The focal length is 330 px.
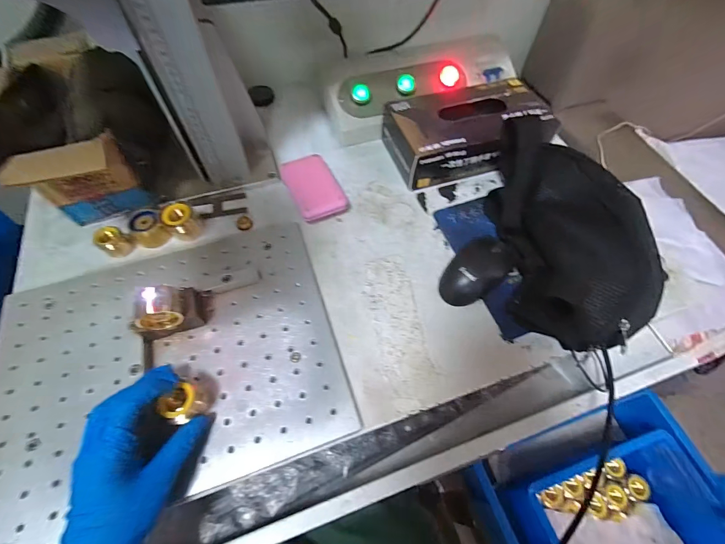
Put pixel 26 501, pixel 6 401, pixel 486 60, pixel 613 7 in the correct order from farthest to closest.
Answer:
pixel 613 7 → pixel 486 60 → pixel 6 401 → pixel 26 501

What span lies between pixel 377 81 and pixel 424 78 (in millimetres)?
76

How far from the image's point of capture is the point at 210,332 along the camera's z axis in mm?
366

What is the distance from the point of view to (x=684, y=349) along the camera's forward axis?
1.652 feet

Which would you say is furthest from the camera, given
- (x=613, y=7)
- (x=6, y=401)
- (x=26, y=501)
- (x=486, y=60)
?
(x=613, y=7)

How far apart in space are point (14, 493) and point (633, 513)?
0.799 metres

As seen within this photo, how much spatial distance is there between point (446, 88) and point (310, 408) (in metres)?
0.512

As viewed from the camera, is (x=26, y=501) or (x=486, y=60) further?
(x=486, y=60)

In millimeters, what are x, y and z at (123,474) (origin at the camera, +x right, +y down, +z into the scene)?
(-180, 152, 249)

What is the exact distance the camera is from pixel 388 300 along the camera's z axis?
0.397 m

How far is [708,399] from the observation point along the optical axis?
101.4 centimetres

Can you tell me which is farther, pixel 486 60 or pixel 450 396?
pixel 486 60

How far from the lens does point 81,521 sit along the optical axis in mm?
241

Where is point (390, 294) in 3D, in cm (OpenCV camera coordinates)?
(3.4, 2.8, 40.1)

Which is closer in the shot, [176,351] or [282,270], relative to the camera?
[176,351]

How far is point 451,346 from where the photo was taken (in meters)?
0.372

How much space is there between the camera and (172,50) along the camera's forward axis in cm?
32.8

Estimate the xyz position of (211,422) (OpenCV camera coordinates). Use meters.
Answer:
(-0.144, 0.144, 0.317)

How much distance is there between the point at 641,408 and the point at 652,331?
23.9cm

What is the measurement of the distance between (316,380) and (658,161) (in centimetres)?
84.8

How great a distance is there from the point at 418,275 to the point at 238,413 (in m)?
0.250

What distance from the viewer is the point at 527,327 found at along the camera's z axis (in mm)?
381

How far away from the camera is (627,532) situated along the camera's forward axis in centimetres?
51.6
